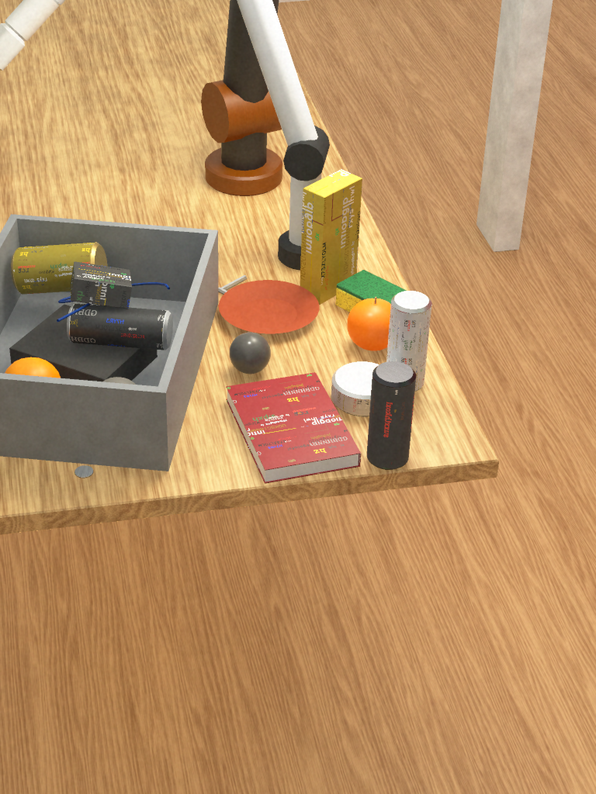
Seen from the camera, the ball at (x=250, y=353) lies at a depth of one hundred eighty-nine centimetres.
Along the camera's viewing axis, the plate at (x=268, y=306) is two hundred six centimetres out.
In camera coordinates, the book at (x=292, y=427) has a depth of one hundred eighty centimetres.
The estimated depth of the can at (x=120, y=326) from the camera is one hundred eighty-six centimetres.
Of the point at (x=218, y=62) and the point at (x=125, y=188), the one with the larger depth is the point at (x=218, y=62).
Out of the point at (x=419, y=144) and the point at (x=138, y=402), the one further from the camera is the point at (x=419, y=144).
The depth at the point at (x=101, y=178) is two hundred thirty-eight centimetres.
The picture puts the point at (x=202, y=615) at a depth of two hundred forty-five centimetres.
